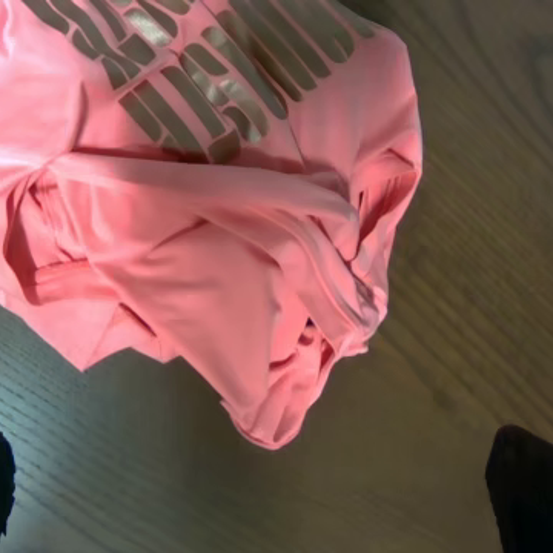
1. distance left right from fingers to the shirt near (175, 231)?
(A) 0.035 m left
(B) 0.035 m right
A
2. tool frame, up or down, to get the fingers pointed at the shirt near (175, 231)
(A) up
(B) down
B
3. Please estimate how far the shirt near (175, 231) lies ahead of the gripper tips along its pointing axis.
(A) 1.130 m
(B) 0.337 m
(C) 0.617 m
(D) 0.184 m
D
